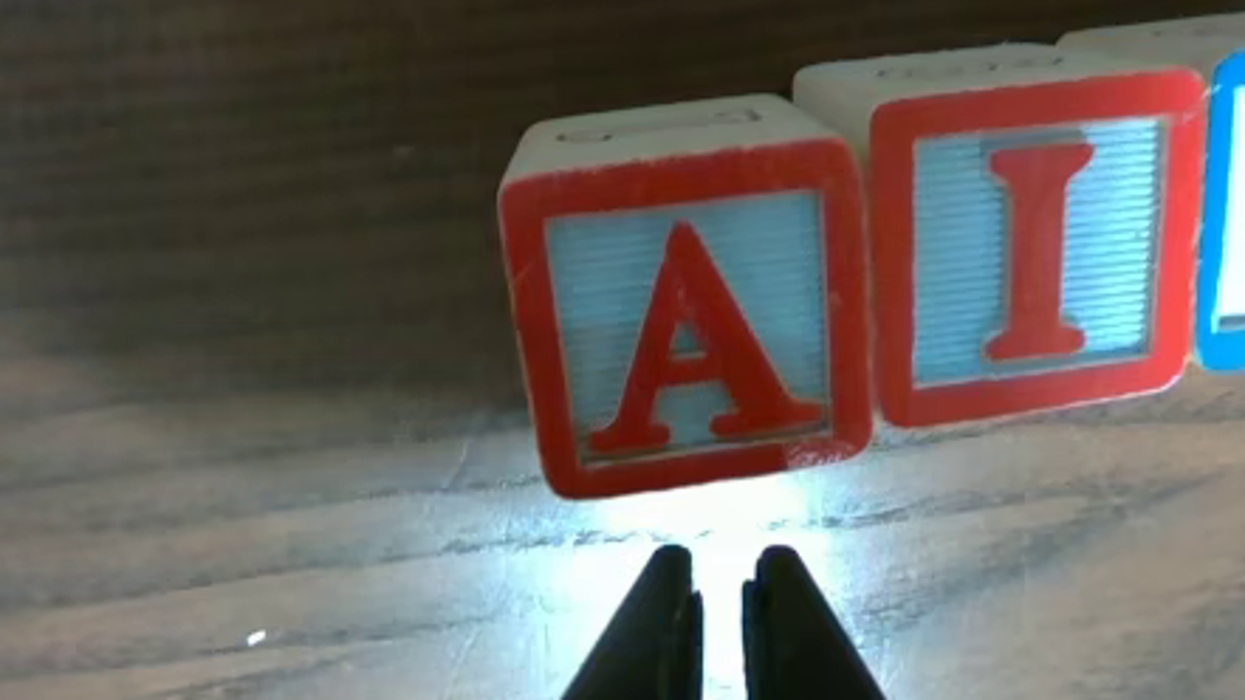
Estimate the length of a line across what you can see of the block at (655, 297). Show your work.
Physical size: about 2.9 cm
Edges: (515, 316), (862, 270)
Size in the image = sqrt((862 - 515)^2 + (316 - 270)^2) = 350 px
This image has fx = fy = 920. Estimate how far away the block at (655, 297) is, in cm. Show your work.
Distance from the camera = focal length * physical size / size in the image = 920 * 2.9 / 350 = 7.6 cm
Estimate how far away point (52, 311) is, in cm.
10.0
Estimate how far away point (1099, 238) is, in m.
0.080
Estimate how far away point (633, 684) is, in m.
0.068
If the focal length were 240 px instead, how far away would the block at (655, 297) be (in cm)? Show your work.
Distance from the camera = focal length * physical size / size in the image = 240 * 2.9 / 350 = 2.0 cm
